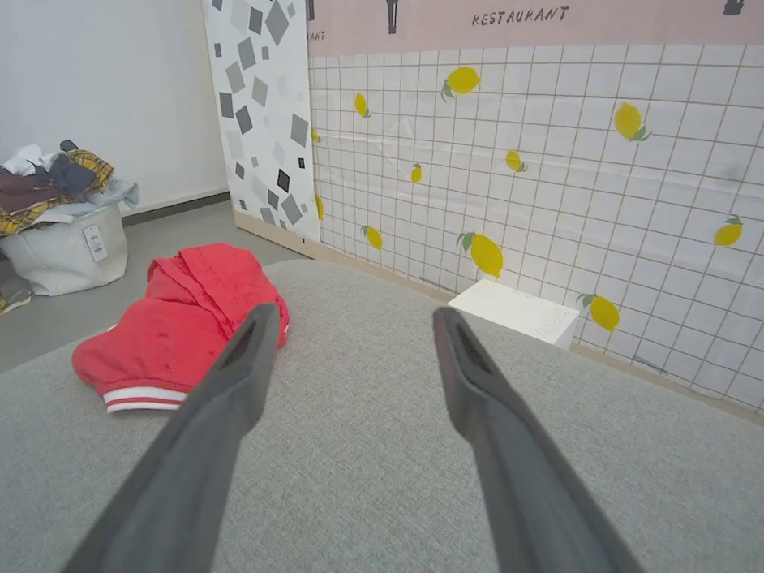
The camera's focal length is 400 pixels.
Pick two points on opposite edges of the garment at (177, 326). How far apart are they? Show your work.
Actual size ≈ 17.6 cm
Endpoints: (84, 381), (264, 276)
Apparent size = sqrt((264 - 84)^2 + (381 - 276)^2) = 208 px
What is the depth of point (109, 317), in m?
1.163
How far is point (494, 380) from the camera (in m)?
0.083
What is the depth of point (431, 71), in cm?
87.2
